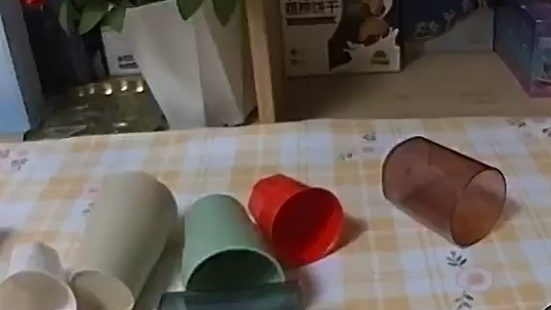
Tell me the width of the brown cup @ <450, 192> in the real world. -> About 6.7 cm
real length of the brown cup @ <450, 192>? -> About 11.0 cm
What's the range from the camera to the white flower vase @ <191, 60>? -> About 67.3 cm
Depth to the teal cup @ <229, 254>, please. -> About 42.9 cm
